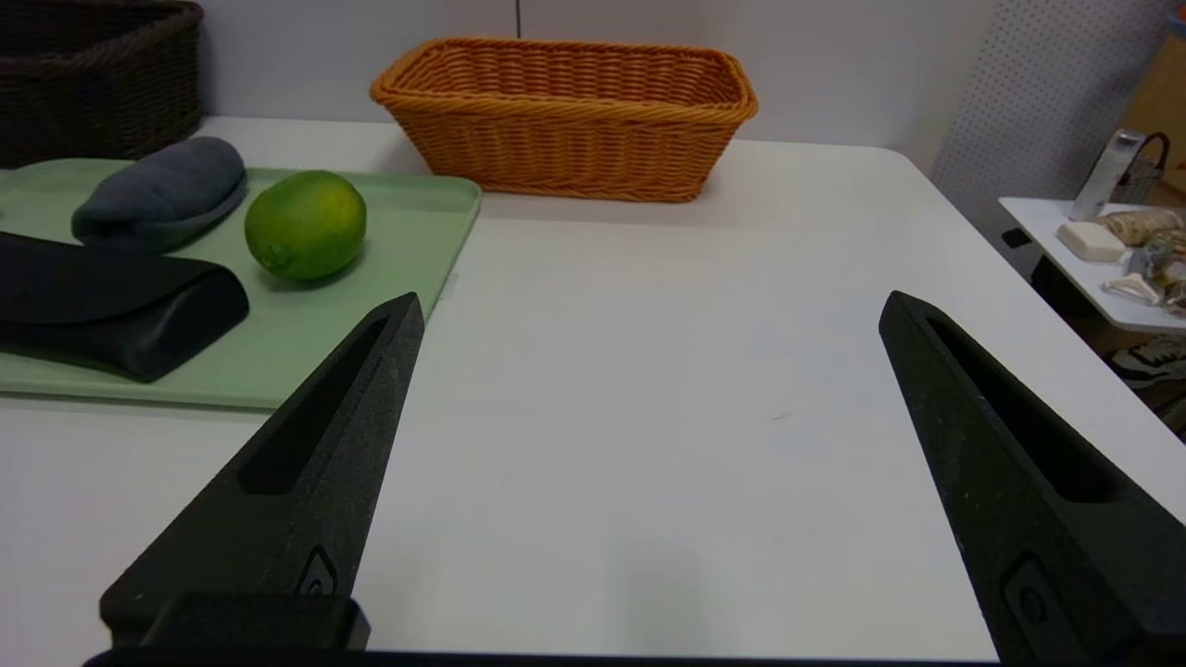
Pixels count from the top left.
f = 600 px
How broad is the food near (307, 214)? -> 7.2 cm.
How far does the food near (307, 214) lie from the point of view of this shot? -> 34.6 cm.
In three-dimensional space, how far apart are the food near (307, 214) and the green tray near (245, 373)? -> 9.8 cm.
